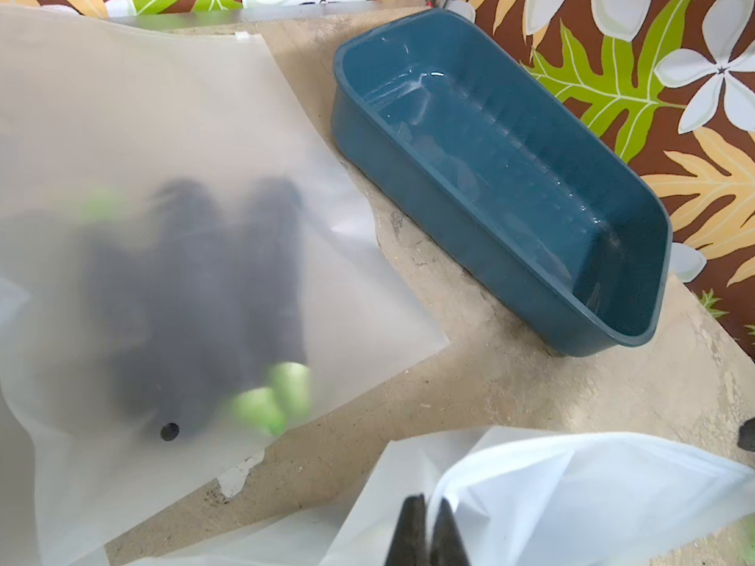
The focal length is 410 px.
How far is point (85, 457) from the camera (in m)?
0.180
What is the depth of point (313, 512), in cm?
23.9
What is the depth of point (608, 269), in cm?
47.5
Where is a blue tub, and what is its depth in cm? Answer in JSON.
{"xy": [481, 152], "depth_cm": 48.4}
